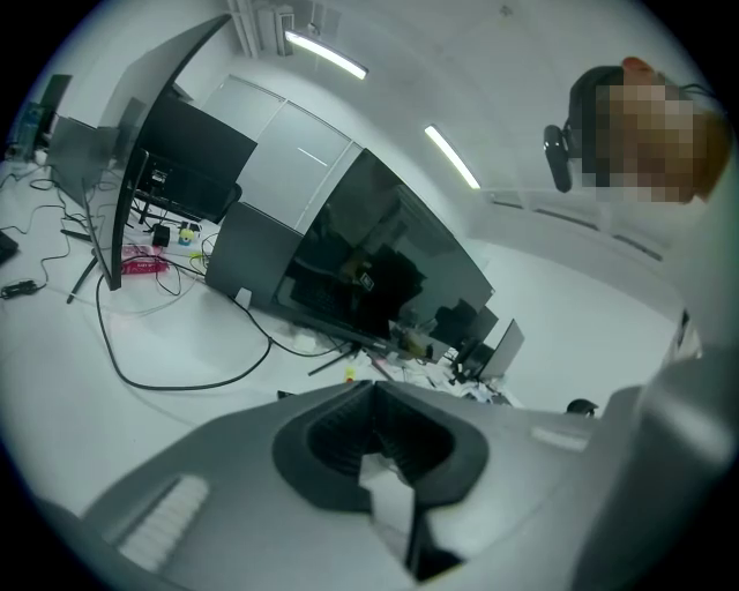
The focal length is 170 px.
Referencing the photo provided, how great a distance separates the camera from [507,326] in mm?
2133

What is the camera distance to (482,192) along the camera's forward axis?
10.237 feet

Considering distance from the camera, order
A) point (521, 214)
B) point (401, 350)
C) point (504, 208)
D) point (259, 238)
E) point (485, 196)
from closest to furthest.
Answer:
point (259, 238) → point (401, 350) → point (521, 214) → point (504, 208) → point (485, 196)

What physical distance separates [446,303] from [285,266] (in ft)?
1.522

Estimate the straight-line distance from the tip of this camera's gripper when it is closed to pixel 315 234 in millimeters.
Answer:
278

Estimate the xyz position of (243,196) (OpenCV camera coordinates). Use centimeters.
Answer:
(-186.7, -141.5, 197.3)

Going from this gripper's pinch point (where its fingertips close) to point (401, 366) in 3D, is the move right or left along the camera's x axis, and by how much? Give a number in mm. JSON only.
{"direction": "right", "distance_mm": 109}

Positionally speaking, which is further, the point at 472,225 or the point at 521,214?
the point at 472,225

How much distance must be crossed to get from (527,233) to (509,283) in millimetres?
1050

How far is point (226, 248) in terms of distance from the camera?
35.0 cm

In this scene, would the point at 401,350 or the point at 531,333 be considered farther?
the point at 531,333

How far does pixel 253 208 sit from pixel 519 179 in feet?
11.945

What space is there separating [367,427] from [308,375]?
1.090 ft

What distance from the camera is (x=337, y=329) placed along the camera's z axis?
1.353 feet

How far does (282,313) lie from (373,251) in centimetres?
33.1

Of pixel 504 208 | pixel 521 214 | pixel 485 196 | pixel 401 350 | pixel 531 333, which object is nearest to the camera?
pixel 401 350

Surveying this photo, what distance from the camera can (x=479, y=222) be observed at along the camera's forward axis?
10.680ft

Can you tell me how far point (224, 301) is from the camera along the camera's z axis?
385mm

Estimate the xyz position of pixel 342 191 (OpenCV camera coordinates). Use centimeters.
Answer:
(-5.4, -18.7, 28.4)

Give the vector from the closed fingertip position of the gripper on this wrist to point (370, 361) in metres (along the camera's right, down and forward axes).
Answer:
(-0.016, 0.163, 0.426)

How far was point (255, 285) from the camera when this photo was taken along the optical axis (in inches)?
16.26

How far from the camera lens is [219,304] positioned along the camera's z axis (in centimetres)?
36.7

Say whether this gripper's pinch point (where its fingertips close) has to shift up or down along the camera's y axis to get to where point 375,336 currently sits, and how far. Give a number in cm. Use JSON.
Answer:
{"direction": "down", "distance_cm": 6.1}

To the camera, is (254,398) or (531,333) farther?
(531,333)

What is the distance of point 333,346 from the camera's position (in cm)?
52.6

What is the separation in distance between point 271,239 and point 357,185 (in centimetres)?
24.6

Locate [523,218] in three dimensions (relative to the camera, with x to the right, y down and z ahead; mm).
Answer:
(2850, -1436, 2516)
